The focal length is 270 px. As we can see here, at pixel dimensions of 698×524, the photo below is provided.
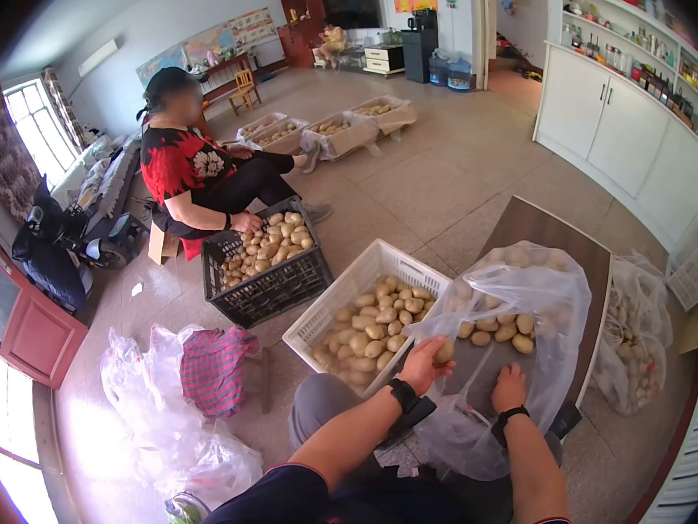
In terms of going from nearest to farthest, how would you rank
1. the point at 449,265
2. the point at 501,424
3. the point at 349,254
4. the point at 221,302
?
1. the point at 501,424
2. the point at 221,302
3. the point at 449,265
4. the point at 349,254

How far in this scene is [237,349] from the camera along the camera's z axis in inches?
31.78

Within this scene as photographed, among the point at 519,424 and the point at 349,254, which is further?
the point at 349,254

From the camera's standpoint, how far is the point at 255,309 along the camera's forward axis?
1072 mm

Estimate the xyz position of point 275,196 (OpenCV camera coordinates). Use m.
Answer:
(-0.335, -0.299, 1.171)

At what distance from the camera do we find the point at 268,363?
39.66 inches

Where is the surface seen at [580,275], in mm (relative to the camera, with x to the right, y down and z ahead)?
(627, 26, 524)

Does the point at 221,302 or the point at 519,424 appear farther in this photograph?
the point at 221,302

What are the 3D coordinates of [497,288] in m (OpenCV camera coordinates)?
(0.379, 0.065, 0.611)

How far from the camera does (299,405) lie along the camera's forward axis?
1.475 feet

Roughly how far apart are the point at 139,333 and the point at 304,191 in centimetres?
135.0

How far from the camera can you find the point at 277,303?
1114mm

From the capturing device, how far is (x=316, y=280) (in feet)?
3.62

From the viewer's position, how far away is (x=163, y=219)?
96.8 centimetres

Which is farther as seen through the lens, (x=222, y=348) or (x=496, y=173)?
(x=496, y=173)

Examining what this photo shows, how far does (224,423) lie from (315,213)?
1.14m

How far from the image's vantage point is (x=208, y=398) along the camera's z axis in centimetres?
73.9

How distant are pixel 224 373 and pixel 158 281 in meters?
1.09

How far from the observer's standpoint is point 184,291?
134.3cm

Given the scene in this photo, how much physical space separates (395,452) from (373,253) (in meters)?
0.73

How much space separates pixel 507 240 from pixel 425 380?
64.4 centimetres

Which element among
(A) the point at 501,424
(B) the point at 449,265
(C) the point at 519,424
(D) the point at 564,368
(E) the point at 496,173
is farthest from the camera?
(E) the point at 496,173

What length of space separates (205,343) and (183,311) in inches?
21.98
